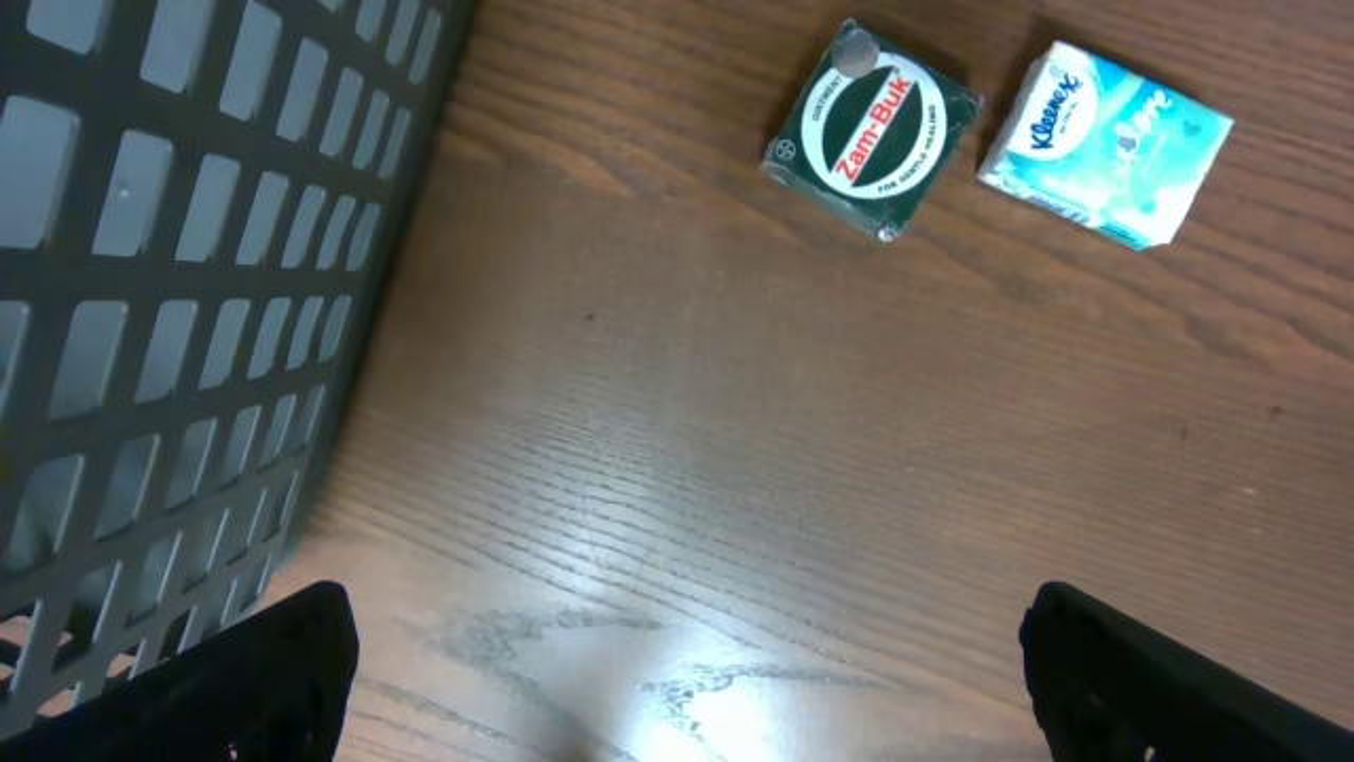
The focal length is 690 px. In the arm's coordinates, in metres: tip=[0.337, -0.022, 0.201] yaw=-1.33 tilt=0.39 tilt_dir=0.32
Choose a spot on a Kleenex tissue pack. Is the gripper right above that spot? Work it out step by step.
Kleenex tissue pack: at (1107, 144)
Spot straight below the gripper: (696, 428)
Offset right in the picture: about 0.155 m
Offset up in the picture: about 0.114 m
Picture right, in the arm's axes = (cos(yaw), sin(yaw)) = (cos(-1.33), sin(-1.33)) = (0.238, -0.971)
Picture up, in the arm's axes = (-sin(yaw), cos(yaw)) = (0.971, 0.238)
Move = offset right * picture right + offset up * picture up = 0.155 * (0.238, -0.971) + 0.114 * (0.971, 0.238) = (0.148, -0.123) m
Goal = tip + move = (0.337, -0.022) + (0.148, -0.123) = (0.485, -0.145) m
Distance to move = sqrt(0.148^2 + (-0.123)^2) = 0.192 m
Lined up (within 0.02 m)? 0.192 >= 0.02, so no
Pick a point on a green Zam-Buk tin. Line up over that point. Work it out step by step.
Green Zam-Buk tin: at (881, 117)
Spot straight below the gripper: (696, 428)
Offset right in the picture: about 0.071 m
Offset up in the picture: about 0.125 m
Picture right, in the arm's axes = (cos(yaw), sin(yaw)) = (cos(-1.33), sin(-1.33)) = (0.238, -0.971)
Picture up, in the arm's axes = (-sin(yaw), cos(yaw)) = (0.971, 0.238)
Move = offset right * picture right + offset up * picture up = 0.071 * (0.238, -0.971) + 0.125 * (0.971, 0.238) = (0.138, -0.039) m
Goal = tip + move = (0.337, -0.022) + (0.138, -0.039) = (0.475, -0.061) m
Distance to move = sqrt(0.138^2 + (-0.039)^2) = 0.143 m
Lined up before the move (within 0.02 m)? 0.143 >= 0.02, so no
